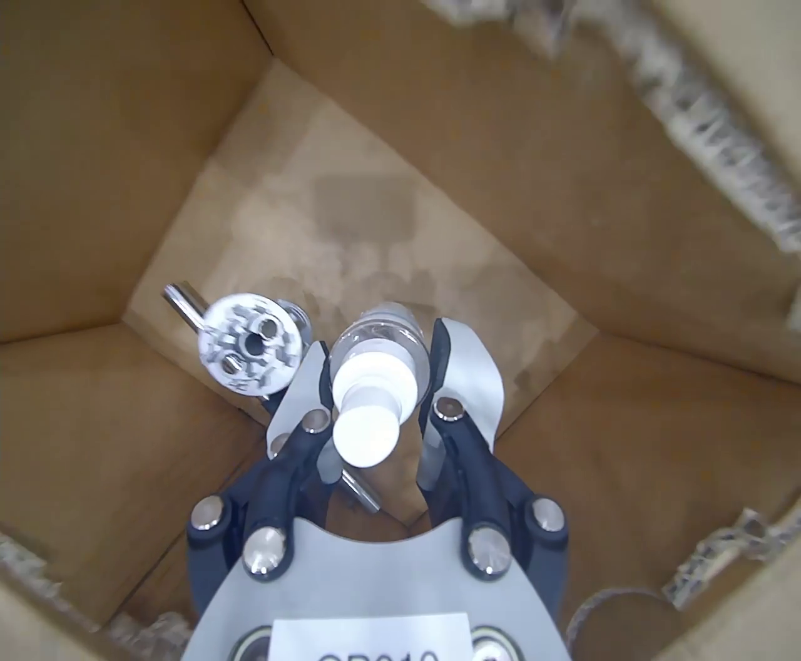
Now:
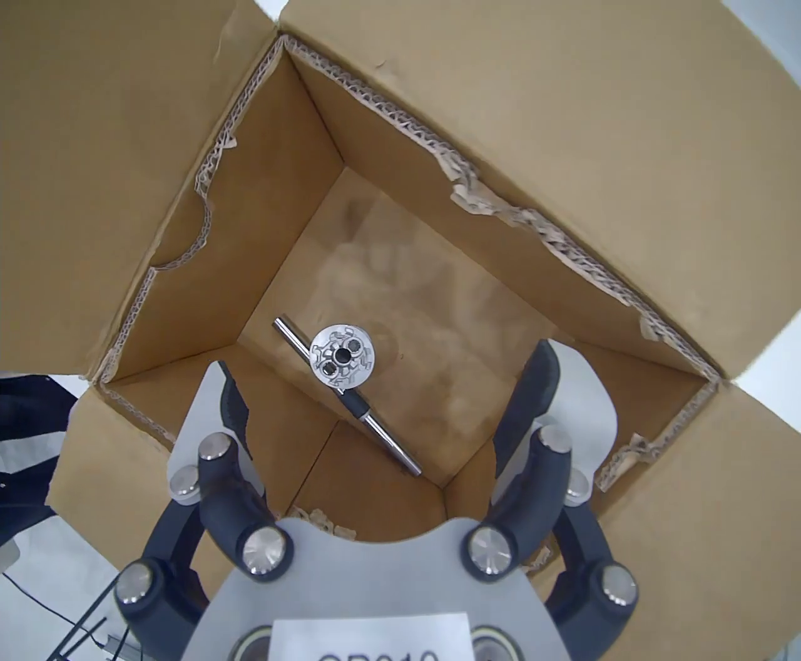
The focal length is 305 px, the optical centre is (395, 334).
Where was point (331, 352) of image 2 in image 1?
[234, 338]
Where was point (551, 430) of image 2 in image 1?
moved
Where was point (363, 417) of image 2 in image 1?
hidden
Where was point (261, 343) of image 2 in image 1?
[155, 320]
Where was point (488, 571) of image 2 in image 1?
on the gripper
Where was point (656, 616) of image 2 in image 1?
out of view
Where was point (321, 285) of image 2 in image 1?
[239, 237]
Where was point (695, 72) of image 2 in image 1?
out of view
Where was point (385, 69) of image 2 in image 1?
out of view
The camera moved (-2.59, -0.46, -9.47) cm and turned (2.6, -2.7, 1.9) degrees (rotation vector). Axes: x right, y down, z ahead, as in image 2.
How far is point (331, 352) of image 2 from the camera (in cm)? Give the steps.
Same point in image 1: (234, 338)
Lens distortion: small
Corrected for the turn = (234, 338) rotated by (-2.6, 2.7, -1.9) degrees = (252, 357)
Shift in x = 252 - 331 = -79 px
Pixels from centre = 252 - 395 = -143 px
Depth = (focal length * move right - pixels from centre * move ahead) / shift = (305 * (-2.59) - (-143) * (-9.47)) / (-79) = (-789.95 - 1354.21) / (-79) = -2144.16 / (-79) = 27.1 cm
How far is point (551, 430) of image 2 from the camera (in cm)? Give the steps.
Same point in image 1: it moved, so can't triangulate
Estimated depth ≈ 7.6 cm
